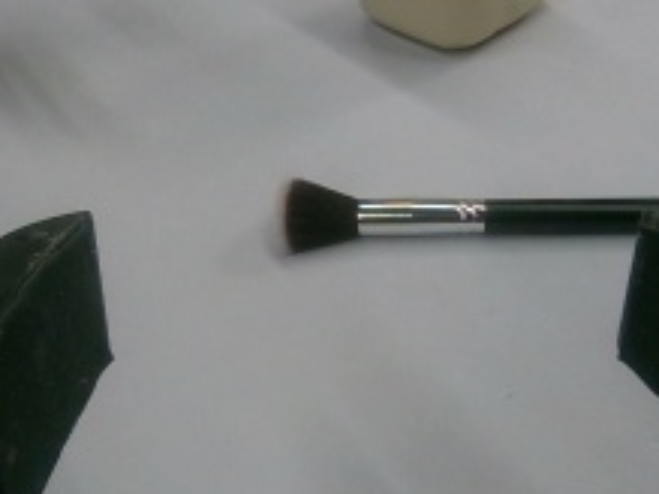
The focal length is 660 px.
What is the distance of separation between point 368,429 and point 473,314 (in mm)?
53

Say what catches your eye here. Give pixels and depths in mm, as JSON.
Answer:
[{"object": "brush", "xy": [461, 218], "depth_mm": 237}]

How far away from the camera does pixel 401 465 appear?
18.2 centimetres

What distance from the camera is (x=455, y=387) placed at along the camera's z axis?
19.7cm

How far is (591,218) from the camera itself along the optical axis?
0.23 m

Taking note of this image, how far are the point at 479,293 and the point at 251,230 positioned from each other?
0.09 meters

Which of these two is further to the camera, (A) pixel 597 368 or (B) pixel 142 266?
(B) pixel 142 266

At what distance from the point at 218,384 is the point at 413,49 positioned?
206 mm

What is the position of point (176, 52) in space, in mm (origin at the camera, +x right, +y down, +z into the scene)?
(-86, -109, 368)

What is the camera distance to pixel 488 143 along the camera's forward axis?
0.28m

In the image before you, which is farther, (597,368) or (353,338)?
(353,338)

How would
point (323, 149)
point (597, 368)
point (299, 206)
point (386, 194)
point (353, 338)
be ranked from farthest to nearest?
point (323, 149) → point (386, 194) → point (299, 206) → point (353, 338) → point (597, 368)

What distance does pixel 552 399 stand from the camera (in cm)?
18.9

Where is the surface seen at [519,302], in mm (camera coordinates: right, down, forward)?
(62, 18, 216)

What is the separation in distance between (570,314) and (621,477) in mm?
55

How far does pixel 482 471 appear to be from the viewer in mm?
177

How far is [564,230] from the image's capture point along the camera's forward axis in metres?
0.23

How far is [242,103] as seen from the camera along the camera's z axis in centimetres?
32.3
